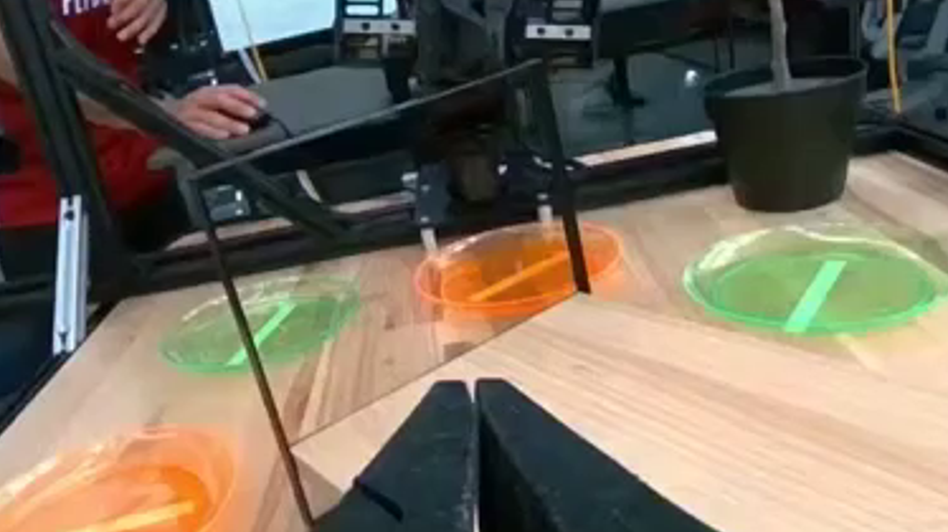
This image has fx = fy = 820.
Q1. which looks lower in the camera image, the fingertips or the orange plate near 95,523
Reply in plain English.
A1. In the camera image, the orange plate near 95,523 appears lower than the fingertips.

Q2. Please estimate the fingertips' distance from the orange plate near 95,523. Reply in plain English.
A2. Distance from the fingertips to the orange plate near 95,523: 397 mm.

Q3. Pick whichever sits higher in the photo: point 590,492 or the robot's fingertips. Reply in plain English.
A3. The robot's fingertips are higher in the photo.

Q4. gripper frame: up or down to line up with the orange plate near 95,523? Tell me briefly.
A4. It's down.

